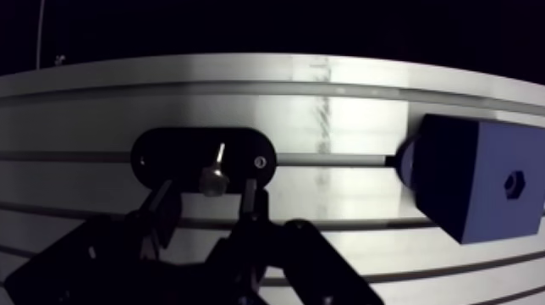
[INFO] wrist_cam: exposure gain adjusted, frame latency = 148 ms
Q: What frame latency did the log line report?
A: 148 ms
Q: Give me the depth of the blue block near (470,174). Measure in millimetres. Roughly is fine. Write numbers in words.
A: one hundred sixty-two millimetres
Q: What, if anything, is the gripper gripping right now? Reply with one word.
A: Nothing
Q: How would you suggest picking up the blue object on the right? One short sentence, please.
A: Grip it squarely across two opposite flat sides and lift it slowly.
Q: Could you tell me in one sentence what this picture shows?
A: An open black gripper reaches toward a metal bolt-like piece at a black rounded plate on a slotted metallic surface, with a blue block off to the right.
